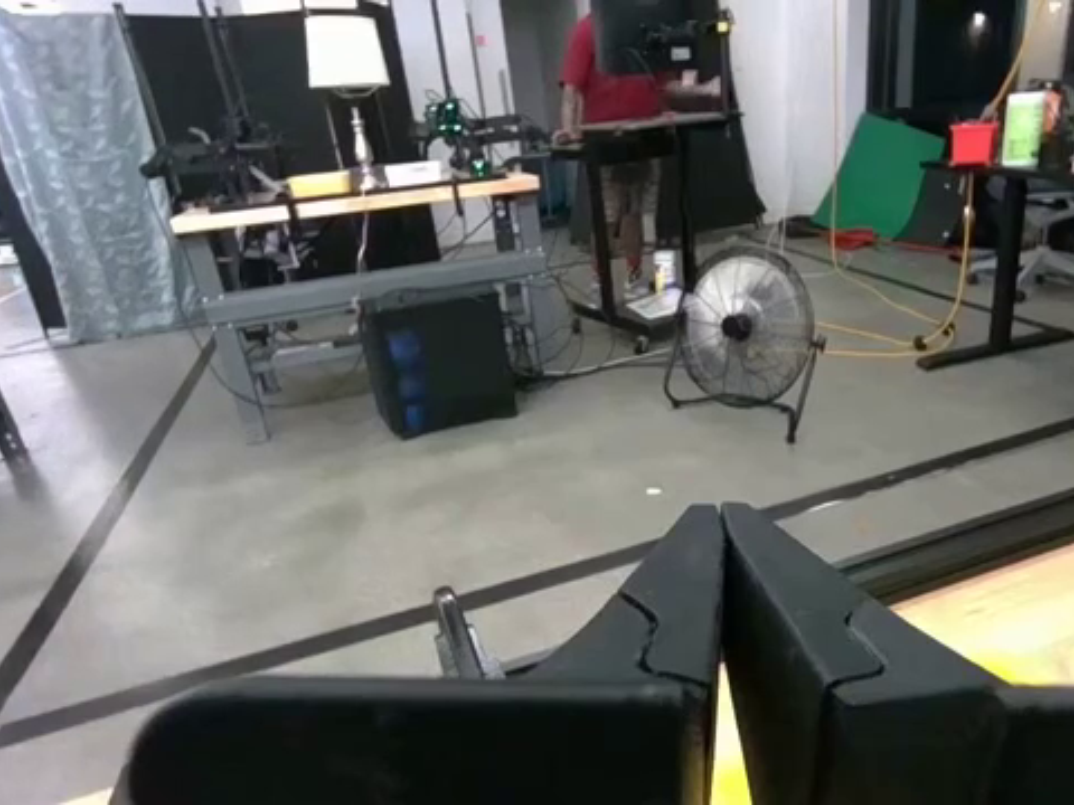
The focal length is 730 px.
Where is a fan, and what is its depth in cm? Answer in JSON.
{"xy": [746, 343], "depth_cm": 232.7}
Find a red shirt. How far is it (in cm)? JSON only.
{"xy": [623, 97], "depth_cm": 308.2}
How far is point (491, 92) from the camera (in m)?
3.965
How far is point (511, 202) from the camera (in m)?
2.700
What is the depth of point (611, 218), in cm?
348.8
